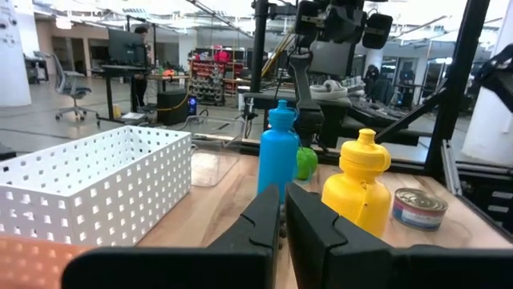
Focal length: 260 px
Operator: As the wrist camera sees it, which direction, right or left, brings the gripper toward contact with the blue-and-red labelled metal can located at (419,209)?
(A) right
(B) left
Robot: (A)
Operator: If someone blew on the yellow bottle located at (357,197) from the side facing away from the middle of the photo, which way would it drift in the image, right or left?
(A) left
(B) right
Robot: (A)
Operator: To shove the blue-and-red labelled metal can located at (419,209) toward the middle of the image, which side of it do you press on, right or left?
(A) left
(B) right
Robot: (B)
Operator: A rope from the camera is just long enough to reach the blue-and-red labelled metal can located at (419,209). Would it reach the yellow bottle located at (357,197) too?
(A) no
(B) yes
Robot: (B)
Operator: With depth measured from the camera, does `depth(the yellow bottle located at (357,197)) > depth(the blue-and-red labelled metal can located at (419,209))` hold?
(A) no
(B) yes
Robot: (A)
